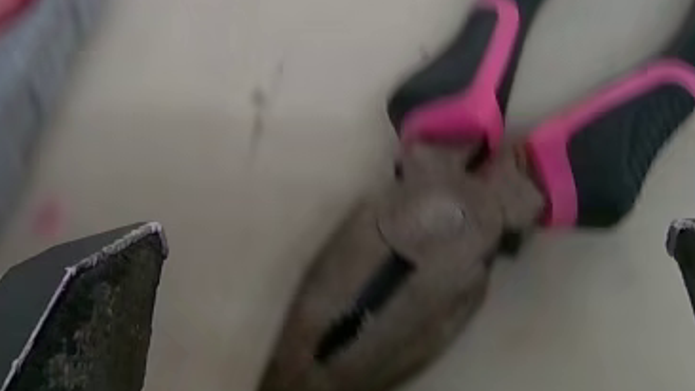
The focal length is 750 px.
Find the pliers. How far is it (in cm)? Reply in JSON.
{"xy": [392, 289], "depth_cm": 12.2}
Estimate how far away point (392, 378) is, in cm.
11.6
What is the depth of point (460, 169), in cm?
13.3
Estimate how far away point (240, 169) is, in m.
0.147
